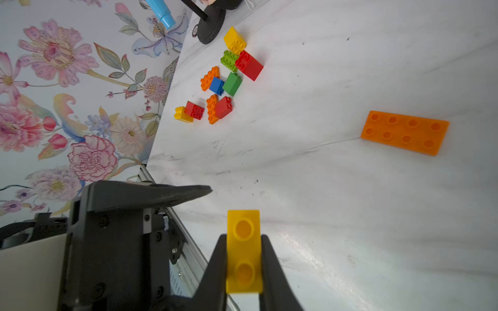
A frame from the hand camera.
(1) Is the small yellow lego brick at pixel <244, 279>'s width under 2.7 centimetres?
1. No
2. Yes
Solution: 2
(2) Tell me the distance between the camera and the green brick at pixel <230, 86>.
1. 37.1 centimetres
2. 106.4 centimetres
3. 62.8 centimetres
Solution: 1
